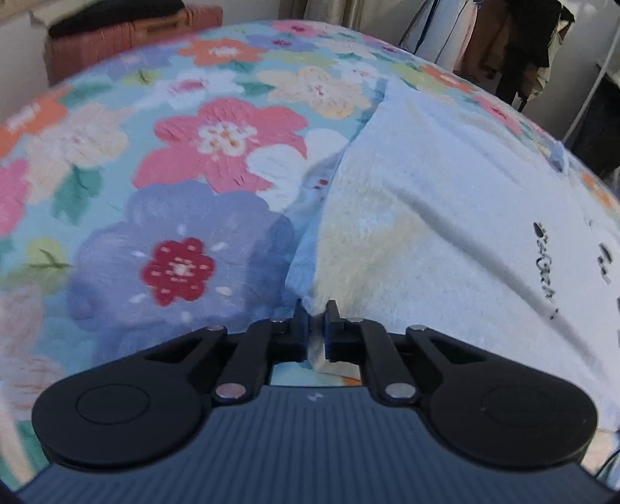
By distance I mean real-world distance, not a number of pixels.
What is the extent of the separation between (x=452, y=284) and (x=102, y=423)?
200 mm

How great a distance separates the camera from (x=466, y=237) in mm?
208

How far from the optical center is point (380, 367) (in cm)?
7.3

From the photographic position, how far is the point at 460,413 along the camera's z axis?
0.05 meters

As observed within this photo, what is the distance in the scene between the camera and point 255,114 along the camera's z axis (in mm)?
260

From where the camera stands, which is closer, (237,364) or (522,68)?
(237,364)

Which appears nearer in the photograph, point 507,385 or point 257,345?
point 507,385

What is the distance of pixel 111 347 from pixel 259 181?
0.15 metres

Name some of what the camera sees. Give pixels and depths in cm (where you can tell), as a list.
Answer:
- floral bed cover [174, 154]: 20.2 cm
- white garment [445, 216]

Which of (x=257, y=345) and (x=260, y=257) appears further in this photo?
(x=260, y=257)

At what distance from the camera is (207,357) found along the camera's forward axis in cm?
7.9

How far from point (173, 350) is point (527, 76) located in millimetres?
1414

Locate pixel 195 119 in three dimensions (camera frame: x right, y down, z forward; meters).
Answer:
(-0.111, -0.128, 0.236)

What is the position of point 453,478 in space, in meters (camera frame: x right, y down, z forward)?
(0.026, 0.041, 0.036)

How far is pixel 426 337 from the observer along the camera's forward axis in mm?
92

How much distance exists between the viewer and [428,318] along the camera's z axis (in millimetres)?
164

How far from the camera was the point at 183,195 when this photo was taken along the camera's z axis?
7.16 inches

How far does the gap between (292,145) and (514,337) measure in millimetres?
239
